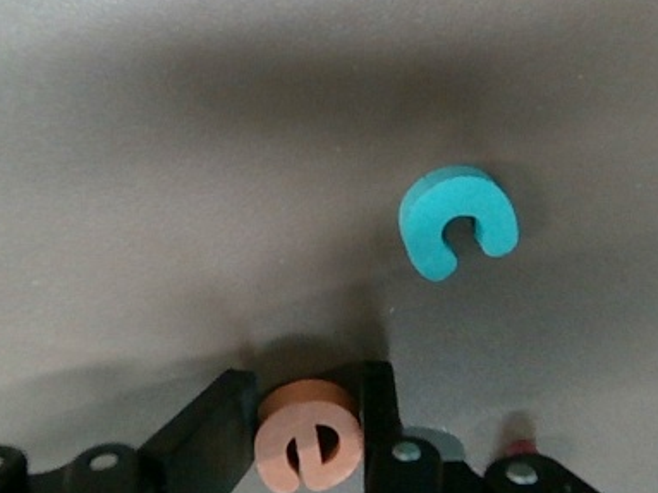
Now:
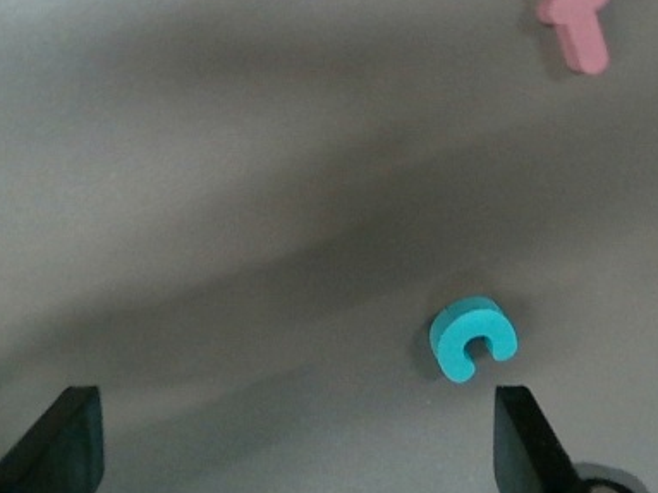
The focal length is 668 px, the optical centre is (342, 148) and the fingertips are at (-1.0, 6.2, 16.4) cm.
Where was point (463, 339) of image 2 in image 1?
[441, 219]
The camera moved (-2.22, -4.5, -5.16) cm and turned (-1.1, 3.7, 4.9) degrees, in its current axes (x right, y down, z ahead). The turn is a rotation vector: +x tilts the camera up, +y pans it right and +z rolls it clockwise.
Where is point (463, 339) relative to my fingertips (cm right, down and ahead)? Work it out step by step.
Same point in image 1: (441, 219)
Lens distortion: small
Without the rotation = (441, 219) rotated by (1.1, -3.7, -4.9) degrees = (402, 199)
Shift in y = 199 − 339 = -140 px
Pixels from centre = 199 − 148 = 51 px
Depth = (focal length × move down − pixels from centre × move ahead) ÷ shift = (668 × (-4.5) − 51 × (-5.16)) ÷ (-140) = (-3006 − (-263.16)) ÷ (-140) = -2742.84 ÷ (-140) = 19.6 cm
Right of the camera = (x − centre x) × depth ÷ focal length = (463 − 342) × 19.6 ÷ 668 = 3.6 cm
Down from the camera = (y − centre y) × depth ÷ focal length = (339 − 148) × 19.6 ÷ 668 = 5.6 cm
Offset = (right, down, depth) − fingertips = (3.6, 5.6, 19.6) − (-1.0, 6.2, 16.4) = (4.6, -0.6, 3.2) cm
If I closed now, would that point be between the fingertips? no
